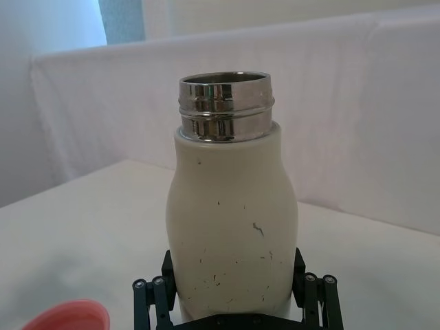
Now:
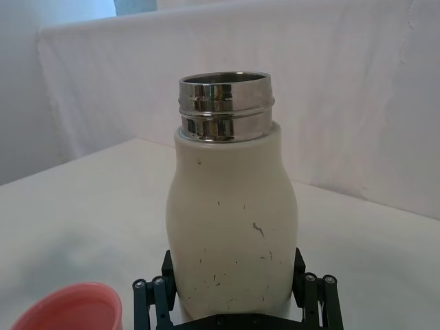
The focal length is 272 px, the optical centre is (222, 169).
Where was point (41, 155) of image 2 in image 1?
[33, 178]
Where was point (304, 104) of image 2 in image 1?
[281, 125]
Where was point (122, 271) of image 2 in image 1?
[112, 289]
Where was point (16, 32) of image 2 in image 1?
[10, 61]
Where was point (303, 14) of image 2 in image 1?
[275, 45]
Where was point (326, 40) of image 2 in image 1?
[297, 68]
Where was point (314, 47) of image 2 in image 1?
[287, 73]
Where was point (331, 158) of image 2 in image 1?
[309, 174]
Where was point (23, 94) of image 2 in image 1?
[15, 119]
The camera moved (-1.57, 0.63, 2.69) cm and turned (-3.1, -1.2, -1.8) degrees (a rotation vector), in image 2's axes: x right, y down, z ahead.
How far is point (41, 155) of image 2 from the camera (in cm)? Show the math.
Same point in image 1: (33, 178)
Lens distortion: small
With the camera's turn undone = (33, 178) rotated by (3.1, 1.2, 1.8) degrees = (41, 157)
Parallax in y = 157 - 155 = 2 px, too small to triangulate
Depth by eye ≈ 90.8 cm
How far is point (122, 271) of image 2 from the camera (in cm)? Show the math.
Same point in image 1: (112, 289)
Lens distortion: small
With the camera's turn undone = (112, 289) rotated by (3.1, 1.2, 1.8) degrees = (117, 268)
Parallax in x = 117 - 122 = -5 px, too small to triangulate
Depth by eye ≈ 31.9 cm
